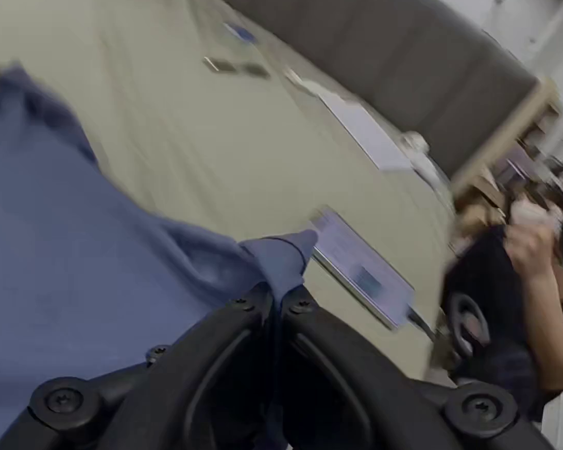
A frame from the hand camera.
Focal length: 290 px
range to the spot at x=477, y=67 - 52 centimetres.
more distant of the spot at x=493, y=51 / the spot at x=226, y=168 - The spot at x=493, y=51.
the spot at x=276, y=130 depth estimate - 41 centimetres.
